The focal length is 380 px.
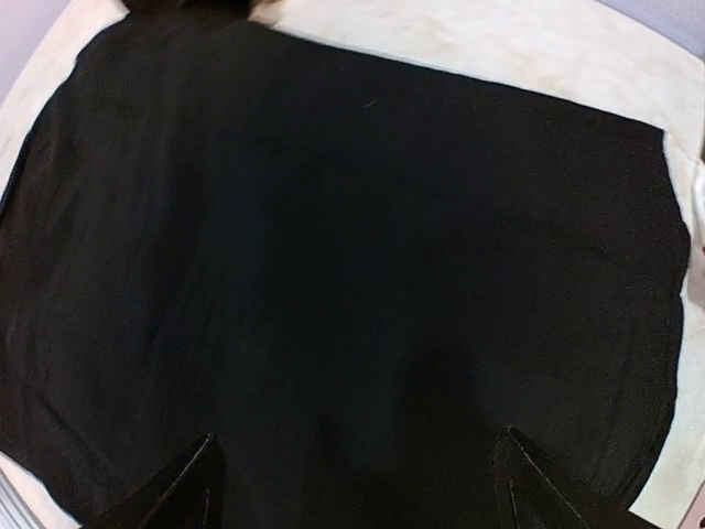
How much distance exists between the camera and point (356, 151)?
0.767ft

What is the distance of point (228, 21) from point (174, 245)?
0.200 m

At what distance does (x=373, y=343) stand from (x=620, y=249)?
0.540 ft

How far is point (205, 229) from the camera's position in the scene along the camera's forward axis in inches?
9.52

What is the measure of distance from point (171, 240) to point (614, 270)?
29.4cm

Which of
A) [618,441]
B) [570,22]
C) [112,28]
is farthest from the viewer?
[112,28]

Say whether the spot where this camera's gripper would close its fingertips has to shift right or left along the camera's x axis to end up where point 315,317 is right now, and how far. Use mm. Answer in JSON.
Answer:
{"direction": "left", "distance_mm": 24}

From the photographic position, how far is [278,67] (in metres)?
0.257

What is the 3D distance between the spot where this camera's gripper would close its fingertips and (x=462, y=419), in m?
0.122

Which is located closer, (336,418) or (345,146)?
(336,418)

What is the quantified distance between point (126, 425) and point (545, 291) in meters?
0.300

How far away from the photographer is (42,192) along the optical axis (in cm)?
28.8

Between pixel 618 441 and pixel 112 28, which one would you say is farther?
pixel 112 28

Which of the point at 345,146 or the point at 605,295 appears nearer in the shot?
the point at 605,295

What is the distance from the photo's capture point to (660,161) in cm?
19.6

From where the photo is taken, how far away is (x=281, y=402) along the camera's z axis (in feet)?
0.697

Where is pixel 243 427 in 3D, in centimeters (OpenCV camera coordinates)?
(-6.9, 10.2, 21.3)

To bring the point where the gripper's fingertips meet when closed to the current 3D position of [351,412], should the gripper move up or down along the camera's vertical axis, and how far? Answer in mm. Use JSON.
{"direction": "down", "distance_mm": 33}

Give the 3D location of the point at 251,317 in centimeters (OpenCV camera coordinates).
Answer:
(-6.3, 3.4, 22.5)

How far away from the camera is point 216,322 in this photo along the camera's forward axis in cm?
22.8

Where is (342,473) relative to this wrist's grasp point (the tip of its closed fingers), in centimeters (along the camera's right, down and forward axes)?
(-0.8, 7.1, 10.5)

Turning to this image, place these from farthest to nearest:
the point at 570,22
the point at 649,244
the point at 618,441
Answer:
the point at 570,22
the point at 649,244
the point at 618,441

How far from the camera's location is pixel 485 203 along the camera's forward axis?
0.215 m

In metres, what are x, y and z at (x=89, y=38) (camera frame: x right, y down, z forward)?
(-0.338, -0.287, 0.336)

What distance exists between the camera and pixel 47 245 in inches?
10.78

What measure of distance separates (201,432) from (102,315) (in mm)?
121

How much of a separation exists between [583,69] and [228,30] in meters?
0.289
